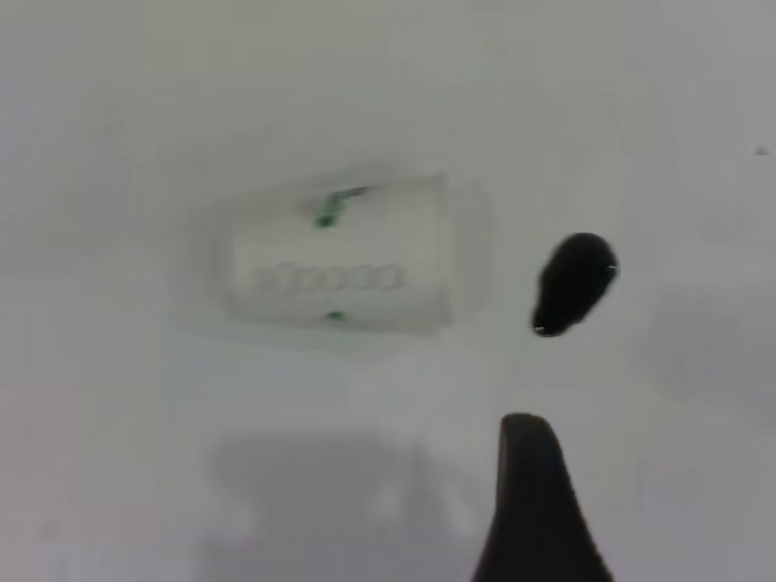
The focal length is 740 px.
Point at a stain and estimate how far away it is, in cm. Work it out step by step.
Pixel: (572, 285)
Opposite edges: (541, 336), (600, 238)
Apparent size = sqrt((600 - 541)^2 + (336 - 238)^2) = 114 px
True size ≈ 7.5 cm
Distance from the camera = focal length * true size / apparent size = 740 * 7.5 / 114 = 48.7 cm
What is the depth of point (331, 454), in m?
0.428
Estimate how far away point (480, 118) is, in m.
0.481
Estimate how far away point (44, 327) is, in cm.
43.4
